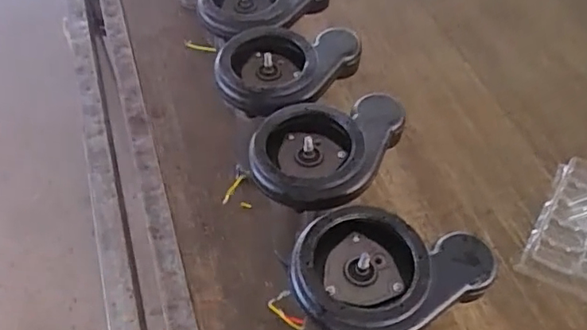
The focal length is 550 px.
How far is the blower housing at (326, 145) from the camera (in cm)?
54.9
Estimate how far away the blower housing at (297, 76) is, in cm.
62.4
